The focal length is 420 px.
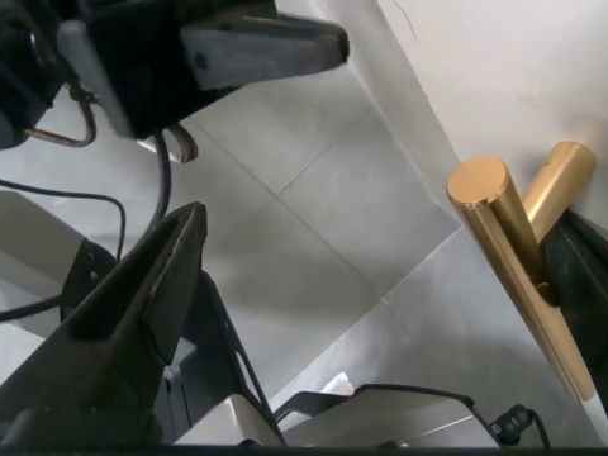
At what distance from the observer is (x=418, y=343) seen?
2.693 feet

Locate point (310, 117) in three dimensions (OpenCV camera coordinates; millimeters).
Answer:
(11, -150, 561)

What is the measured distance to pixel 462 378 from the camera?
72.9 cm

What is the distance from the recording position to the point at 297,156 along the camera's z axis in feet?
1.973

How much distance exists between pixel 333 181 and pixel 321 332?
1.267 ft

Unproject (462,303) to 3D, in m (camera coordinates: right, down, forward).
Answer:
(0.312, 0.147, 0.785)

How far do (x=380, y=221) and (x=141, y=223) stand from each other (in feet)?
1.267

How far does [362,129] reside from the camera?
1.975ft

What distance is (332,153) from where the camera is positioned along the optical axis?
24.23 inches

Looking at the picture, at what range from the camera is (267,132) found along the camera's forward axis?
1.845 feet

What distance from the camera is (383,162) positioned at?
25.64 inches

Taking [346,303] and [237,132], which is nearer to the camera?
[237,132]

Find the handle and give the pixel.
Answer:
(517,266)

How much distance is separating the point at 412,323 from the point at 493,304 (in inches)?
6.85

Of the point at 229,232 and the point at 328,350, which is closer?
the point at 229,232

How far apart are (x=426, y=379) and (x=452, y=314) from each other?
13.4 cm

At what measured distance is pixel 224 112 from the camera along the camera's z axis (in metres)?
0.536
